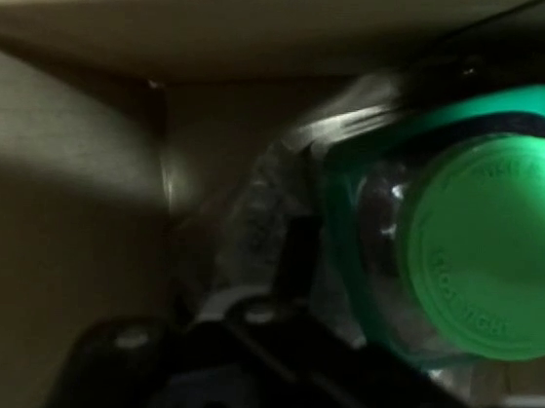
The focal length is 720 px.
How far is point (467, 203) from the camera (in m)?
0.180
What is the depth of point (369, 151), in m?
0.212
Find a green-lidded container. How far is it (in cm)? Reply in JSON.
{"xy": [476, 236], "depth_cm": 18.1}
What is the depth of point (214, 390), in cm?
11.3
